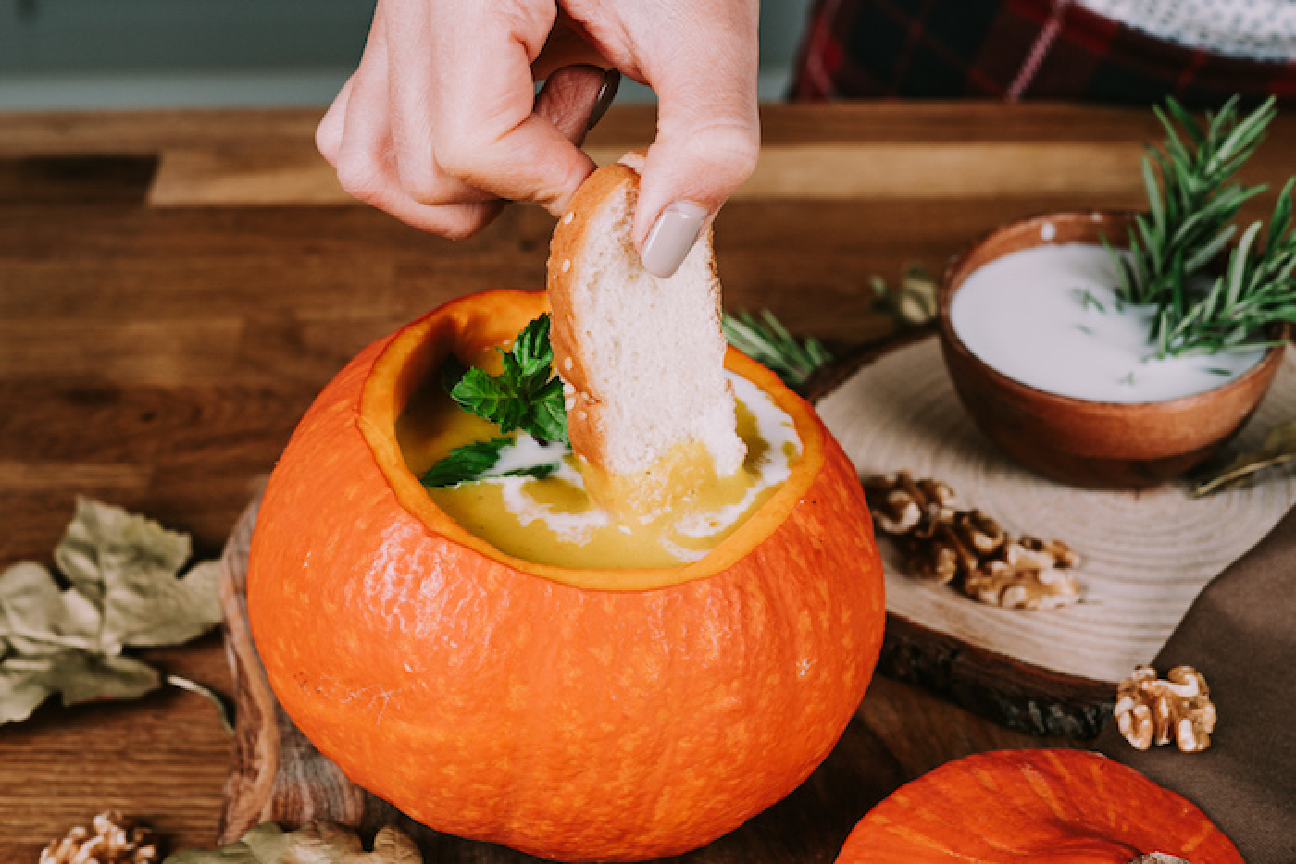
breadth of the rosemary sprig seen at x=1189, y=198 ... 3.6 centimetres
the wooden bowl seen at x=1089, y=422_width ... 10.4 centimetres
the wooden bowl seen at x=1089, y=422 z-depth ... 59.6 centimetres
